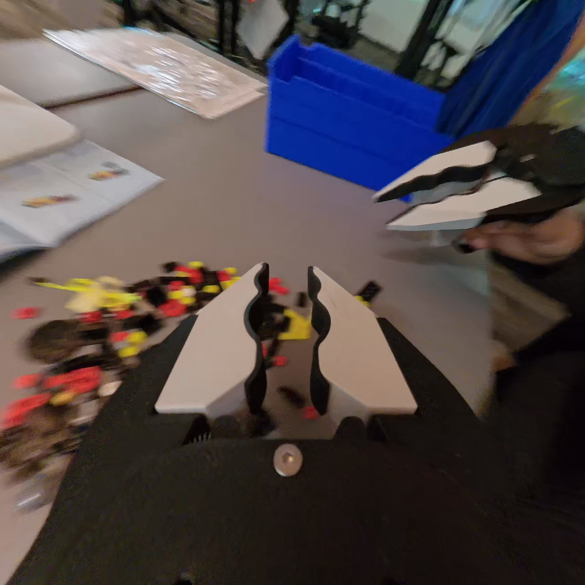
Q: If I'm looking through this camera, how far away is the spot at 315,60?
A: around 16.8 inches
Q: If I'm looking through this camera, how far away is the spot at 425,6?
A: around 41.8 inches
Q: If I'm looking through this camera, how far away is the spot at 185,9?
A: around 114.2 inches
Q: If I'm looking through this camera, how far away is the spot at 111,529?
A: around 1.6 inches
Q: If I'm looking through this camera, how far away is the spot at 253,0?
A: around 89.2 inches
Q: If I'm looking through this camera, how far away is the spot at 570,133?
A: around 7.6 inches
